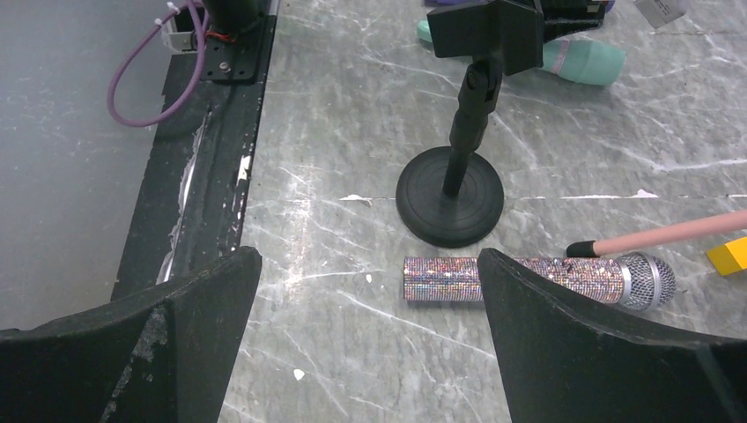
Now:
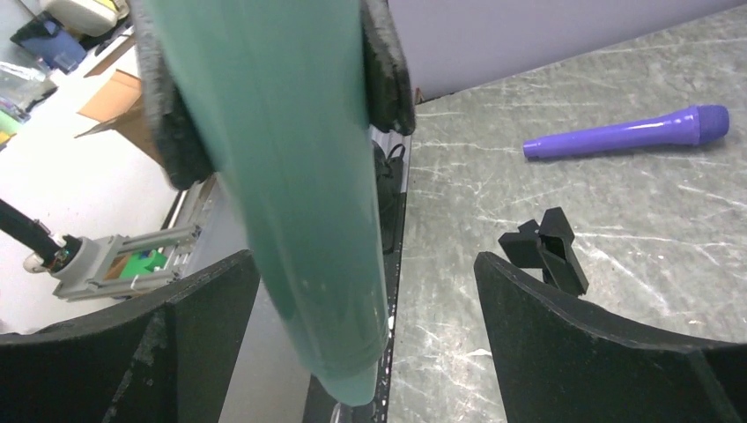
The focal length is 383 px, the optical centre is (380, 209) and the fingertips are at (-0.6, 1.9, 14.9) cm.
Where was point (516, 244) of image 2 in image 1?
[450, 14]
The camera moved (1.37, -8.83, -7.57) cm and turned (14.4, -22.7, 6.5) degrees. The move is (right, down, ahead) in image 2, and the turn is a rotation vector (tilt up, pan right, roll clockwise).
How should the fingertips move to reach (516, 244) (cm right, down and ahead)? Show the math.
Same point in image 1: (450, 14)
Lens distortion: small
Corrected for the turn = (450, 14) rotated by (-14.4, 22.7, -6.5) degrees = (592, 89)
Disparity in y = 89 - 244 = -155 px
Pixels from centre = 89 - 209 = -120 px
Depth = (focal length · move down - pixels from centre · move ahead) / disparity = (383 · (-8.83) - (-120) · (-7.57)) / (-155) = (-3381.89 - 908.4) / (-155) = -4290.29 / (-155) = 27.7 cm
Right of the camera = (x - centre x) · depth / focal length = (516 - 380) · 27.7 / 383 = 9.8 cm
Down from the camera = (y - centre y) · depth / focal length = (244 - 209) · 27.7 / 383 = 2.5 cm
Offset = (right, down, depth) - fingertips = (9.8, 2.5, 27.7) - (-0.6, 1.9, 14.9) = (10.4, 0.6, 12.8) cm
Would the fingertips close on that exact spot? no
